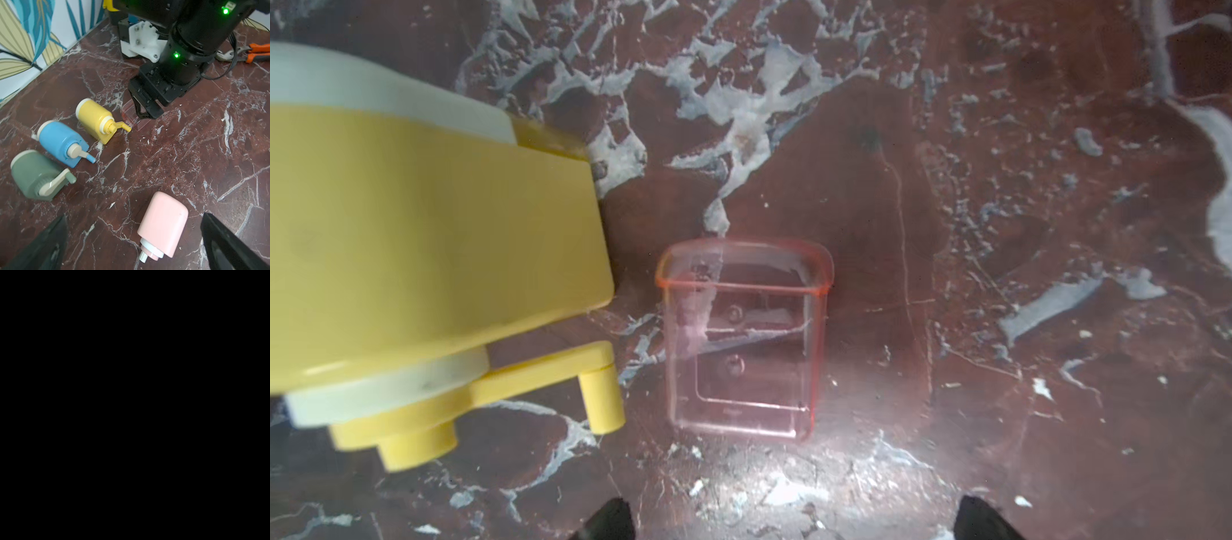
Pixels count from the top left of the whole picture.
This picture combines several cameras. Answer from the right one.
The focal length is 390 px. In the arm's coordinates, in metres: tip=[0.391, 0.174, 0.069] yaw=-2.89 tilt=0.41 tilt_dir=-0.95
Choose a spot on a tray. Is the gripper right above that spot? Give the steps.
Tray: at (745, 342)
Spot straight below the gripper: (815, 427)
Gap right in the image ≈ -0.027 m
Gap up in the image ≈ 0.031 m
Image right, in the arm's axes = (cos(yaw), sin(yaw)) = (cos(-2.89), sin(-2.89)) = (-0.969, -0.249)
Image up, in the arm's axes = (-sin(yaw), cos(yaw)) = (0.249, -0.969)
Move = gap right · image right + gap up · image up = -0.027 · (-0.969, -0.249) + 0.031 · (0.249, -0.969) = (0.034, -0.023) m
Target = tip + move = (0.391, 0.174) + (0.034, -0.023) = (0.425, 0.151) m
Length of the move = √(0.034² + (-0.023)²) = 0.041 m
Lined up (within 0.02 m)? 0.041 ≥ 0.02, so no
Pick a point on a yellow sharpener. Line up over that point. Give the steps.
Yellow sharpener: at (419, 227)
Spot straight below the gripper: (815, 427)
Gap right in the image ≈ -0.081 m
Gap up in the image ≈ 0.065 m
Image right, in the arm's axes = (cos(yaw), sin(yaw)) = (cos(-2.89), sin(-2.89)) = (-0.969, -0.249)
Image up, in the arm's axes = (-sin(yaw), cos(yaw)) = (0.249, -0.969)
Move = gap right · image right + gap up · image up = -0.081 · (-0.969, -0.249) + 0.065 · (0.249, -0.969) = (0.095, -0.043) m
Target = tip + move = (0.391, 0.174) + (0.095, -0.043) = (0.486, 0.131) m
Length of the move = √(0.095² + (-0.043)²) = 0.104 m
Already lined up (within 0.02 m)? 0.104 ≥ 0.02, so no
